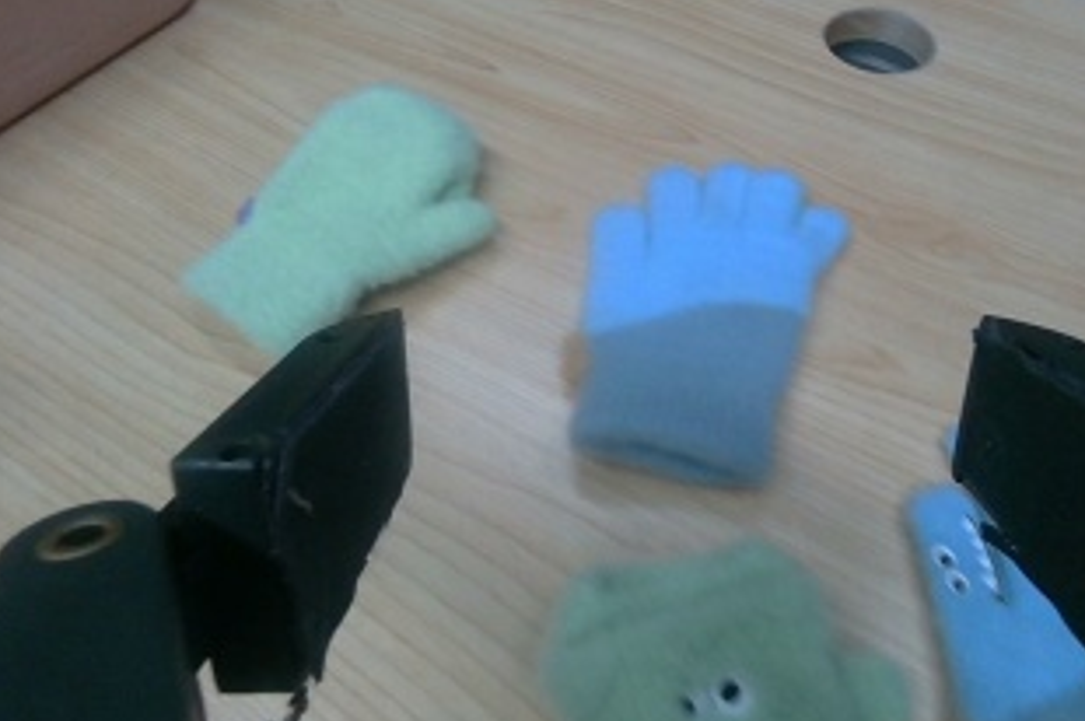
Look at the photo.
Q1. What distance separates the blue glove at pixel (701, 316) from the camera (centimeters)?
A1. 24.2 centimeters

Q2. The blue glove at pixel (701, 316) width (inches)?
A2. 2.9 inches

